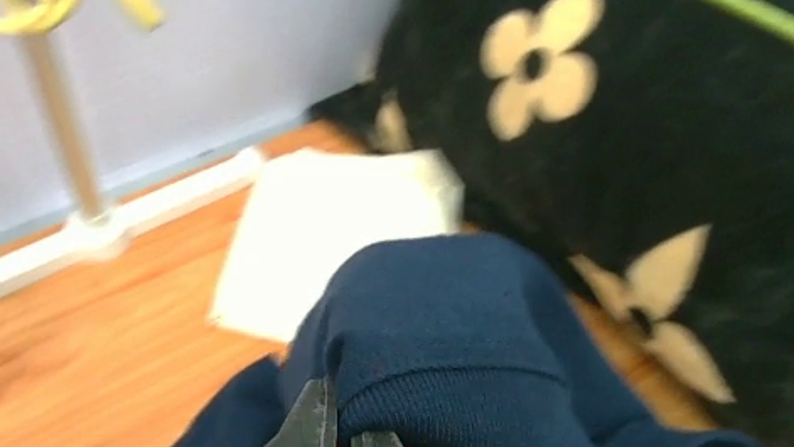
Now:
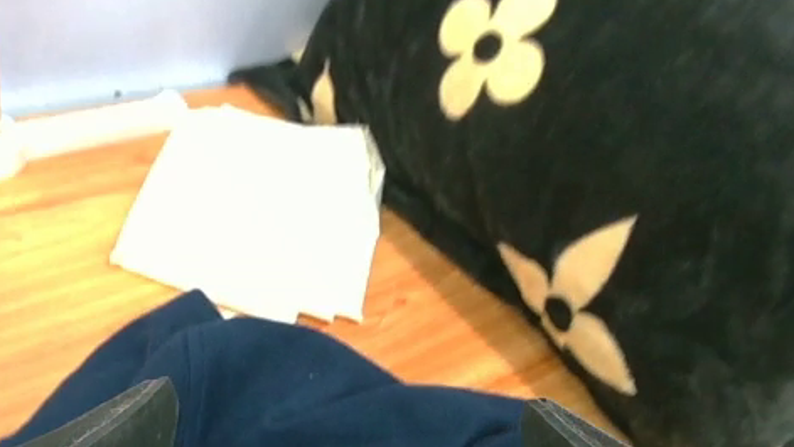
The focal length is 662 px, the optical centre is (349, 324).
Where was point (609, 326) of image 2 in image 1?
[696, 334]
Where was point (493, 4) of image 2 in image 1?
[533, 20]
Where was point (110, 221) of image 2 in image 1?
[206, 283]
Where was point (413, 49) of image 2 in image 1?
[462, 75]
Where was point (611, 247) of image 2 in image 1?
[683, 256]
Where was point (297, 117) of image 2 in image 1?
[371, 147]
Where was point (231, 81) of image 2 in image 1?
[309, 117]
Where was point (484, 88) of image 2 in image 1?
[533, 107]
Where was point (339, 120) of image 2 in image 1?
[413, 145]
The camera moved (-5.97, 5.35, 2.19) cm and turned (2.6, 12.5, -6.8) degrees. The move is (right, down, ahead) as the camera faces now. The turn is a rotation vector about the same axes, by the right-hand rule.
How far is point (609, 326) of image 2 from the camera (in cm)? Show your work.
Match in image 1: (696, 334)
Lens distortion: small
With the camera's turn undone = (696, 334) rotated by (-2.6, -12.5, 6.8) degrees = (524, 392)
Shift in x = 524 − 609 = -85 px
Pixels from centre = 524 − 349 = 175 px
Depth = (focal length × move right − pixels from centre × move ahead) / shift = (662 × (-5.97) − 175 × 2.19) / (-85) = (-3952.14 − 383.25) / (-85) = -4335.39 / (-85) = 51.0 cm
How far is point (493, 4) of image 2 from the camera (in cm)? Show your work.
Match in image 1: (533, 20)
Lens distortion: small
With the camera's turn undone = (533, 20) rotated by (-2.6, -12.5, 6.8) degrees = (413, 81)
Shift in x = 413 − 493 = -80 px
Pixels from centre = 413 − 349 = 64 px
Depth = (focal length × move right − pixels from centre × move ahead) / shift = (662 × (-5.97) − 64 × 2.19) / (-80) = (-3952.14 − 140.16) / (-80) = -4092.3 / (-80) = 51.2 cm
